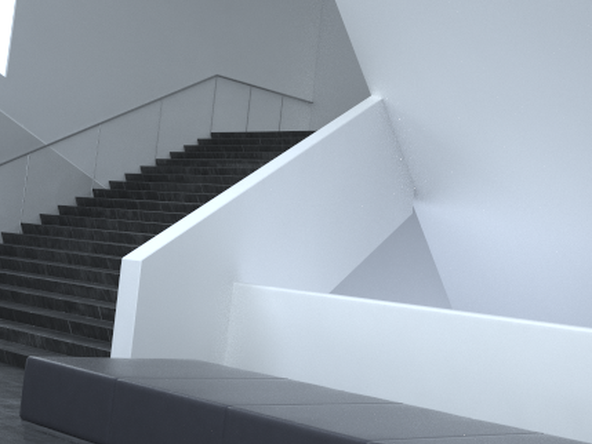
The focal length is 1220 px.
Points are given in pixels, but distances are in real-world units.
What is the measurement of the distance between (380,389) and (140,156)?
36.1 feet

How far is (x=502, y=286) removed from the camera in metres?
18.7

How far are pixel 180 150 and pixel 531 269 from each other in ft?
25.2

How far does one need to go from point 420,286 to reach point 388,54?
8231 mm

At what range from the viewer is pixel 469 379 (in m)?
10.7

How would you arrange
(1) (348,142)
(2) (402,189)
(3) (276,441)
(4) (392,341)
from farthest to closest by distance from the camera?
(2) (402,189) > (1) (348,142) > (4) (392,341) > (3) (276,441)

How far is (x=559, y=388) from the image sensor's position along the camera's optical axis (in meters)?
9.95

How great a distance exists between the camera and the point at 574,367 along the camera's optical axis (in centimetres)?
985

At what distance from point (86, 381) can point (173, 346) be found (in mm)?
4113

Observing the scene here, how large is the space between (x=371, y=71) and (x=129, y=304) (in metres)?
6.10

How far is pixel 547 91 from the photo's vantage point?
13593 millimetres

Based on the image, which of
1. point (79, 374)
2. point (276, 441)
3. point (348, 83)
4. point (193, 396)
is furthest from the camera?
point (348, 83)

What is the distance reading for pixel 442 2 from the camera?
1378 centimetres

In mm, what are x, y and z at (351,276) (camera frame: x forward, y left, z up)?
(24607, -1111, -1076)

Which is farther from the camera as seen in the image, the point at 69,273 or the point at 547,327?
the point at 69,273

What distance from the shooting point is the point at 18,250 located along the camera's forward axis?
1787 centimetres

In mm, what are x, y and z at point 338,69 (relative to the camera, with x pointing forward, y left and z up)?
(25473, -898, 3195)

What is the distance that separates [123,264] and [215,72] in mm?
11890

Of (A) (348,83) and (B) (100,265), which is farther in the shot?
(A) (348,83)

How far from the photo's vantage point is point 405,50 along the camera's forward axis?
15309mm

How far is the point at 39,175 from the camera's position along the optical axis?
64.4ft

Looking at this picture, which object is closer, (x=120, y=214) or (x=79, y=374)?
(x=79, y=374)

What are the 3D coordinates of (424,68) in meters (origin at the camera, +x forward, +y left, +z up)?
(15.29, -1.62, 1.94)
